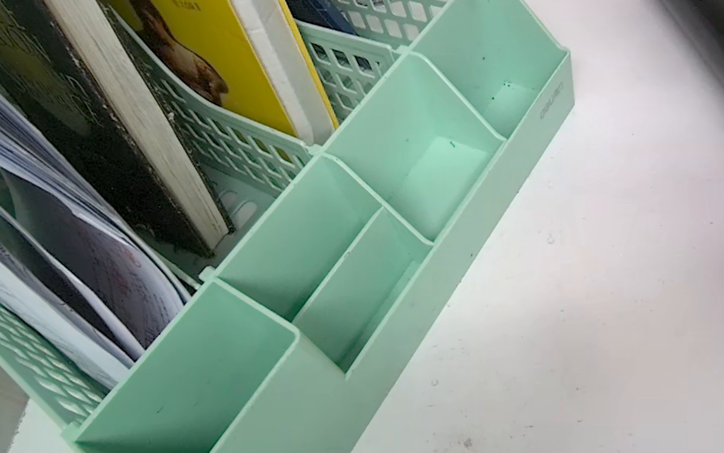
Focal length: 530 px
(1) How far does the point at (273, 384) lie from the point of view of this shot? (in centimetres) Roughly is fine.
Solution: Approximately 23 centimetres.
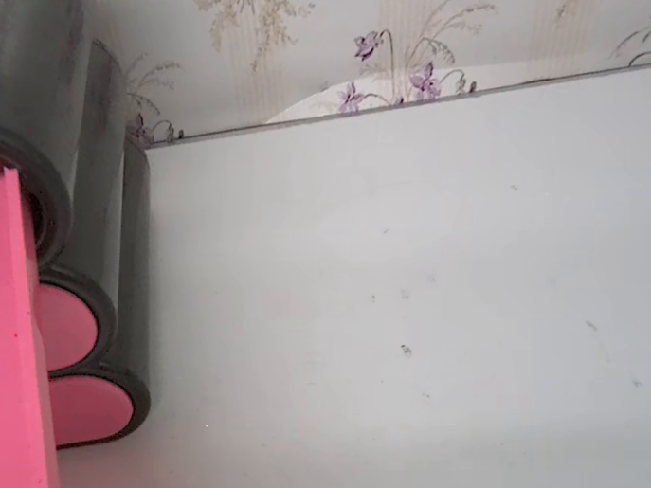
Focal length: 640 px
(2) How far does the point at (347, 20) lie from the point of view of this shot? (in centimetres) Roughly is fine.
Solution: Approximately 53 centimetres.
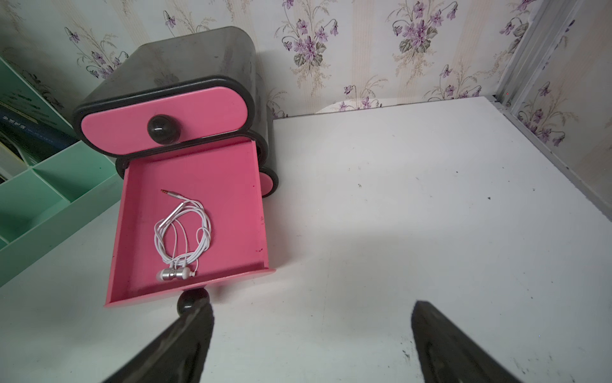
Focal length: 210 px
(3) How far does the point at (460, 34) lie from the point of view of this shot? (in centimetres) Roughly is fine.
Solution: Approximately 44 centimetres.
